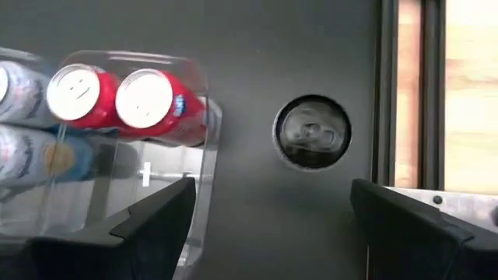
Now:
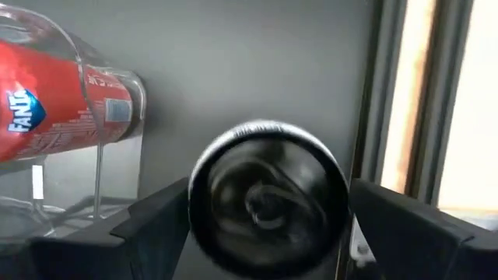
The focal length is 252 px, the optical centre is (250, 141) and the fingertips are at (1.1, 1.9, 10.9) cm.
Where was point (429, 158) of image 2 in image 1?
[432, 152]
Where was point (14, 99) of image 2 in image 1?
[177, 98]
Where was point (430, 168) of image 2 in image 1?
[433, 160]
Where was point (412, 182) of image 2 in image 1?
[422, 172]
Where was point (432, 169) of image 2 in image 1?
[436, 160]
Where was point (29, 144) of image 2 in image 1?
[177, 124]
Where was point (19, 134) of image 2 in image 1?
[175, 118]
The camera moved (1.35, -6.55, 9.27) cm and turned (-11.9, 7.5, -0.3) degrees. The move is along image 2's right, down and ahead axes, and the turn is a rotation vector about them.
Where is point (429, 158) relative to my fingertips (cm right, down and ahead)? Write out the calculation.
Match in image 1: (432, 152)
Lens distortion: small
With the camera's turn undone = (432, 152) rotated by (11.9, -7.5, 0.3) degrees = (388, 101)
Parallax in y = 101 - 158 = -57 px
Pixels from centre = 101 - 141 = -40 px
Depth = (focal length * move down - pixels from centre * move ahead) / parallax = (252 * (-6.55) - (-40) * 9.27) / (-57) = (-1650.6 - (-370.8)) / (-57) = -1279.8 / (-57) = 22.5 cm
Right of the camera ≈ 16.2 cm
Down from the camera ≈ 1.5 cm
From the fingertips = (right, down, depth) - fingertips = (16.2, 1.5, 22.5) - (1.1, 1.9, 10.9) = (15.1, -0.4, 11.6) cm
Would the fingertips close on that exact spot? no
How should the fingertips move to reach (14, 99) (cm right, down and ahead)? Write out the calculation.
Match in image 1: (177, 98)
Lens distortion: small
With the camera's turn undone = (177, 98) rotated by (11.9, -7.5, 0.3) degrees = (134, 37)
Parallax in x = 134 - 14 = 120 px
Pixels from centre = 134 - 250 = -116 px
Depth = (focal length * move right - pixels from centre * move ahead) / parallax = (252 * 1.35 - (-116) * 9.27) / 120 = (340.2 - (-1075.32)) / 120 = 1415.52 / 120 = 11.8 cm
Right of the camera ≈ -11.2 cm
Down from the camera ≈ -2.0 cm
From the fingertips = (right, down, depth) - fingertips = (-11.2, -2.0, 11.8) - (1.1, 1.9, 10.9) = (-12.3, -3.9, 0.9) cm
Would the fingertips close on that exact spot? no
